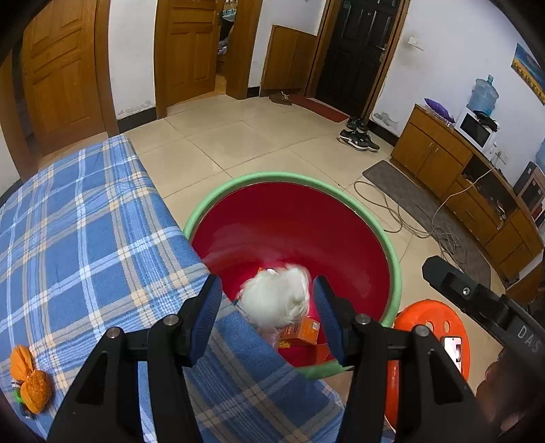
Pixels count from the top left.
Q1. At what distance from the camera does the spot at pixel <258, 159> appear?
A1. 1233 mm.

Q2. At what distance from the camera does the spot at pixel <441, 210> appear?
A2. 1242 mm.

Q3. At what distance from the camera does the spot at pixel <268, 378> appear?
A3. 117 mm.

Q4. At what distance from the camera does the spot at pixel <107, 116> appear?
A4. 1097 mm.

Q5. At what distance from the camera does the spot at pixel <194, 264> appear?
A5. 165 mm.

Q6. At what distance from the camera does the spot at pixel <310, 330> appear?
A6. 328 mm.

